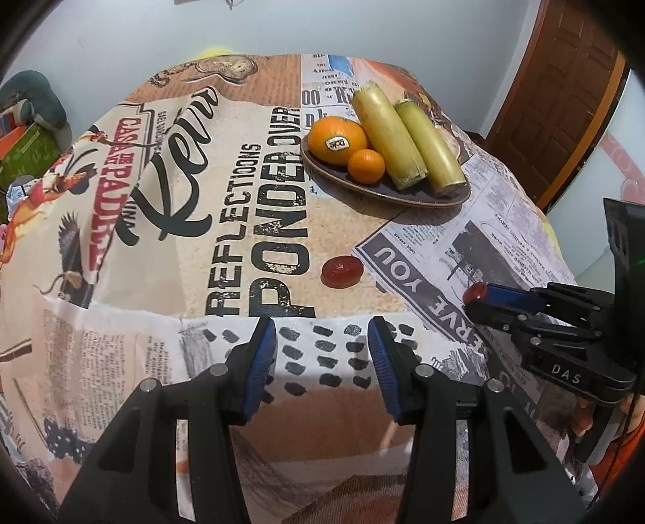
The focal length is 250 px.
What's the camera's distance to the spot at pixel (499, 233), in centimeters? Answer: 23.6
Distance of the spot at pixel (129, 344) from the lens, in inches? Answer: 4.5
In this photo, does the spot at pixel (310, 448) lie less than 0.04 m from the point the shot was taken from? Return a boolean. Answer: false
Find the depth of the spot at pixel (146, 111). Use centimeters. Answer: 25.8
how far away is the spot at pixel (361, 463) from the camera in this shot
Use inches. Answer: 3.9
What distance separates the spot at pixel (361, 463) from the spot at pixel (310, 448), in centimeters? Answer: 2.9
